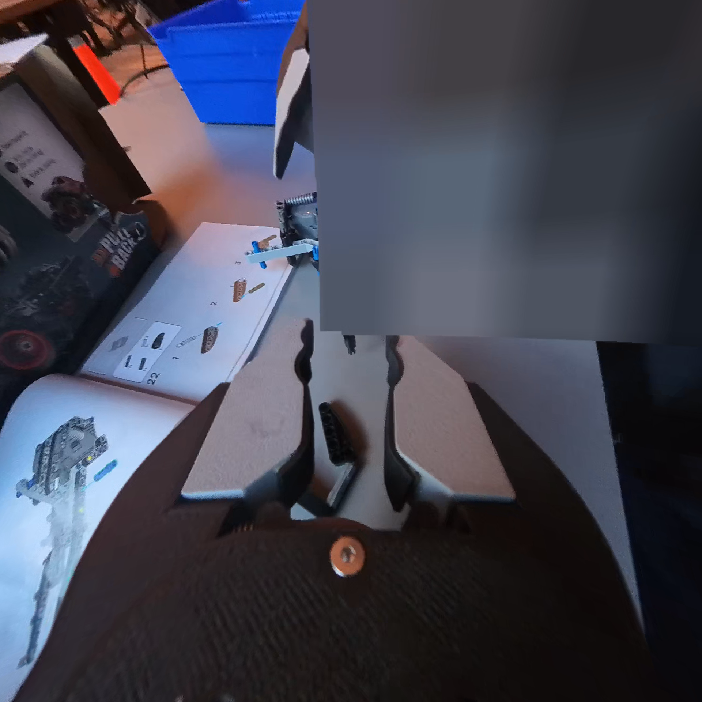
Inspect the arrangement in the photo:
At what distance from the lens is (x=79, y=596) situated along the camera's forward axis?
48 millimetres

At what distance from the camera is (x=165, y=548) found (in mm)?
54

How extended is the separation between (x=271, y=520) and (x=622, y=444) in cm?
29.9

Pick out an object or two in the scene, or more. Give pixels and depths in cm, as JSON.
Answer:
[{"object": "grey-and-black assembly", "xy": [298, 220], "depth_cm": 24.3}, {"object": "grey table", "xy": [171, 159], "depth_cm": 40.8}, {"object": "short black beam", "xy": [334, 433], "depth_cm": 17.9}]

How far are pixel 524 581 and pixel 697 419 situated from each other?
0.816 ft

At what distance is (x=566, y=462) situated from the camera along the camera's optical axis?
164 millimetres

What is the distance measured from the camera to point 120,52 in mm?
3450

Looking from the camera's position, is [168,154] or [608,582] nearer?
[608,582]

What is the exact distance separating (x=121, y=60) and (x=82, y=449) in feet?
16.500

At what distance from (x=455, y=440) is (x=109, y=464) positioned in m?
0.186

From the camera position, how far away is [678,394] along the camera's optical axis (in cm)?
21.3

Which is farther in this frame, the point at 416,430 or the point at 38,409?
the point at 38,409

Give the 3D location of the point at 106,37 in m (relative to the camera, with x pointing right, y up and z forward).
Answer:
(-2.987, 3.841, 3.604)

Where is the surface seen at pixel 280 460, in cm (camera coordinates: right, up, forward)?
(-1.7, -2.6, 6.9)

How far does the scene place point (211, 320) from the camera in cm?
24.4

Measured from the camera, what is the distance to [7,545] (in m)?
0.163

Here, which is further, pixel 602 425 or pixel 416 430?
pixel 602 425

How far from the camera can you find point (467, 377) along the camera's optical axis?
0.644ft
